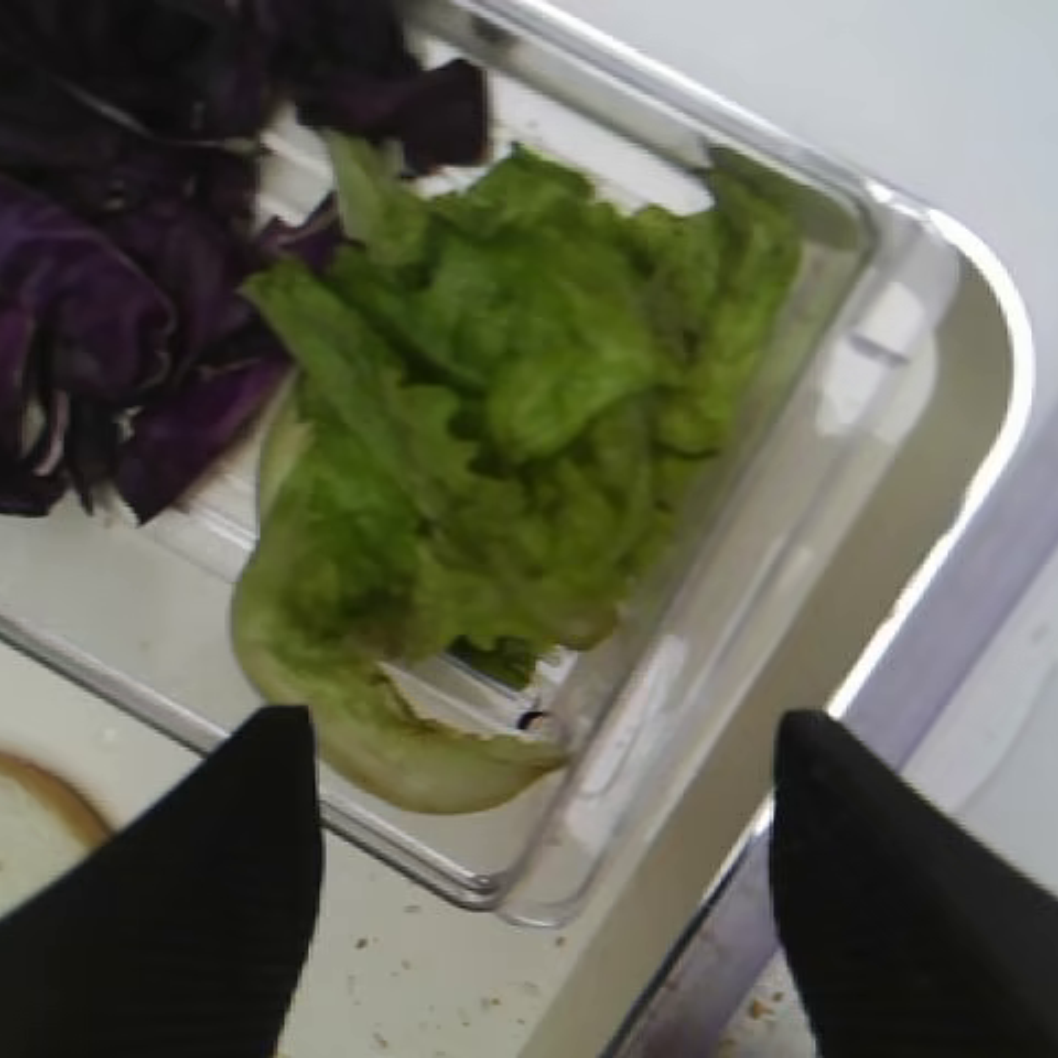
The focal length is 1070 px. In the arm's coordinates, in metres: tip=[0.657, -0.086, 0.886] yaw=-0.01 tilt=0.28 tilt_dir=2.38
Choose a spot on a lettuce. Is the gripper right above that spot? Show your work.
Lettuce: at (501, 422)
Where the gripper would land: (635, 597)
Offset right in the image ≈ -0.021 m
Offset up in the image ≈ 0.033 m
Image right, in the arm's axes = (cos(yaw), sin(yaw)) = (cos(-0.01), sin(-0.01)) = (1.000, -0.010)
Image up, in the arm's axes = (-sin(yaw), cos(yaw)) = (0.010, 1.000)
Move = offset right × image right + offset up × image up = -0.021 × (1.000, -0.010) + 0.033 × (0.010, 1.000) = (-0.021, 0.033) m
Target = tip + move = (0.657, -0.086) + (-0.021, 0.033) = (0.636, -0.053) m
Length of the move = √((-0.021)² + 0.033²) = 0.039 m
Lined up (within 0.02 m)? 0.039 ≥ 0.02, so no
